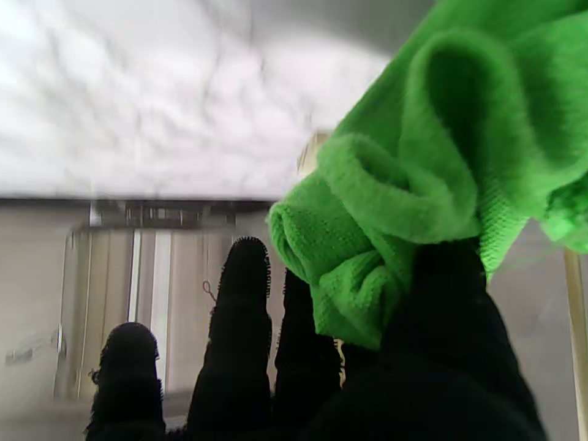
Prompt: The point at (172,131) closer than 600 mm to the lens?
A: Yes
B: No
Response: A

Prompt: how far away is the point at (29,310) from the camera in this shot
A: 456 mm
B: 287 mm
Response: A

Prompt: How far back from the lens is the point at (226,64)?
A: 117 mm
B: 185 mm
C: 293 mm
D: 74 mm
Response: B

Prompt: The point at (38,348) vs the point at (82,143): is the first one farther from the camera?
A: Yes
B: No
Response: A

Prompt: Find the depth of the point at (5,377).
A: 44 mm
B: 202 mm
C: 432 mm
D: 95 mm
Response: C

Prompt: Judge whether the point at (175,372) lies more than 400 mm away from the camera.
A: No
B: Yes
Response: B

